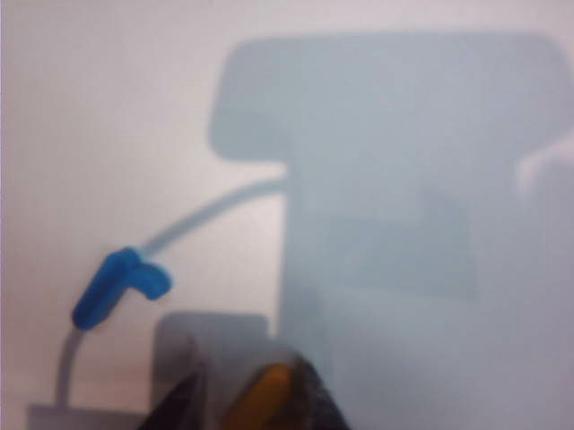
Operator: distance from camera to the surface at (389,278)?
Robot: 9.5 centimetres
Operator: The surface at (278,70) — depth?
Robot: 9.2 centimetres
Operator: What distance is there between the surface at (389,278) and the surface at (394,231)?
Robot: 1.1 centimetres
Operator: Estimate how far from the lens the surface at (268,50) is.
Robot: 9.2 centimetres
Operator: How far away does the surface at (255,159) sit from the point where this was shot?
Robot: 9.5 centimetres
